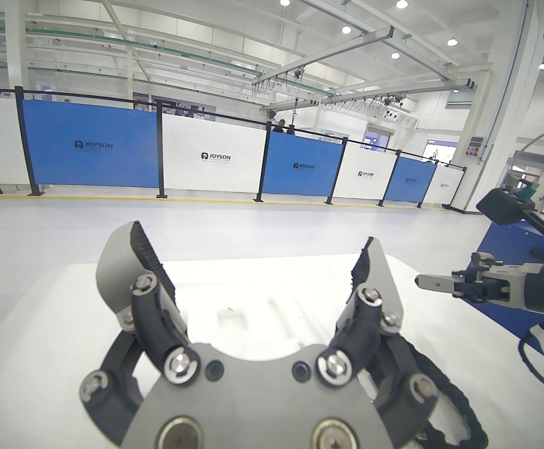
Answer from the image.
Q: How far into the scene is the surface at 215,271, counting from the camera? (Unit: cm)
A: Its depth is about 48 centimetres.
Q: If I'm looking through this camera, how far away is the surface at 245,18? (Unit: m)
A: Its depth is about 3.99 metres.
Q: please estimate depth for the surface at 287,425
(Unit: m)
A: About 0.05 metres.
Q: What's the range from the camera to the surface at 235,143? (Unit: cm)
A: Roughly 271 centimetres from the viewpoint.
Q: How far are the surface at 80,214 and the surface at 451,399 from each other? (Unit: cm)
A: ~275 centimetres
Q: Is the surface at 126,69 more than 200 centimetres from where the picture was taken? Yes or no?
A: yes
